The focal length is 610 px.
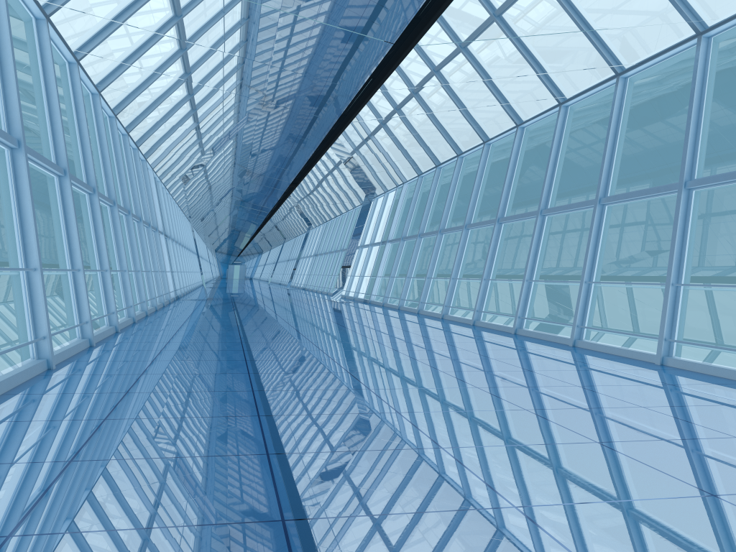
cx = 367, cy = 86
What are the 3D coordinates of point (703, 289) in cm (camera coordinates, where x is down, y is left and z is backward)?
(1339, -2212, -4014)

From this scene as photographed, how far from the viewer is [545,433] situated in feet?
13.0

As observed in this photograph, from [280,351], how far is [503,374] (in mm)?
2962

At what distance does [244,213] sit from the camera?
2997cm

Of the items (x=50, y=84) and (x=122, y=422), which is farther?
(x=50, y=84)

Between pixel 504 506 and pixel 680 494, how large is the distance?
90cm

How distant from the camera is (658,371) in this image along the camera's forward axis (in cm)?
685

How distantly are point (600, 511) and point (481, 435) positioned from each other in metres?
1.32

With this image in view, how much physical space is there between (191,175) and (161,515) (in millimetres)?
19720

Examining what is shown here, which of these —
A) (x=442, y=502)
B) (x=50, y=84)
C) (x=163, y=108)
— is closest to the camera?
(x=442, y=502)

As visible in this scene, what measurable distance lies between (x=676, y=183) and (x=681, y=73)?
141ft

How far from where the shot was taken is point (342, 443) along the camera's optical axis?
3607 mm

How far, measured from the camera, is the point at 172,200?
73.2 feet

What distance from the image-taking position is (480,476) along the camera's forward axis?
3064mm

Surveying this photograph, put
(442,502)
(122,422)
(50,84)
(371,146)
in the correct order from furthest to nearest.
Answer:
(371,146), (50,84), (122,422), (442,502)

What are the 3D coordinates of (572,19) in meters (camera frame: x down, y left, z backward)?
(-0.80, -2.42, -7.21)

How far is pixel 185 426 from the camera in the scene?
3905 millimetres

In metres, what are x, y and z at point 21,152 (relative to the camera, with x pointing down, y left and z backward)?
(0.71, 3.71, -6.51)

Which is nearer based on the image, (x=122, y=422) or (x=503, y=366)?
(x=122, y=422)

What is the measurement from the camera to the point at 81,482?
9.30 feet

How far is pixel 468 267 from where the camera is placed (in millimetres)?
32333

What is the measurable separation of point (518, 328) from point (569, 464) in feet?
27.6
